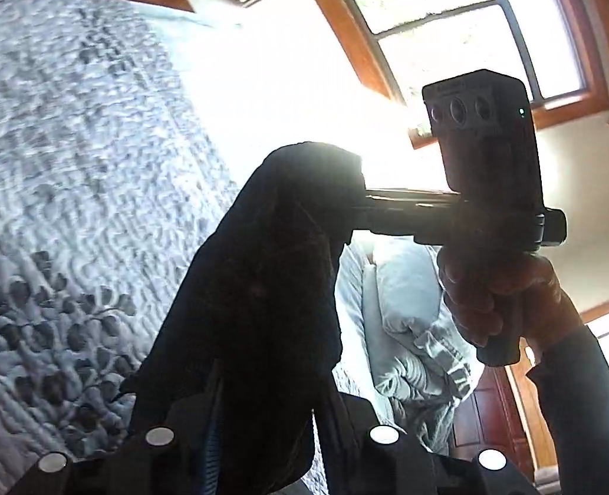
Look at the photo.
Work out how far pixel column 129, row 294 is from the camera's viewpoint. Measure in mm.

Roughly 349 millimeters.

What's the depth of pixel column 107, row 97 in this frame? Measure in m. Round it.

Its depth is about 0.41 meters.

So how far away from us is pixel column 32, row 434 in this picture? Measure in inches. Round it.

It's 7 inches away.

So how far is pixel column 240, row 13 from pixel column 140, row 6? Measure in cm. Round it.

I get 144 centimeters.

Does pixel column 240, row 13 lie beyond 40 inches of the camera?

Yes

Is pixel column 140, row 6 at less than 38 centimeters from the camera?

No

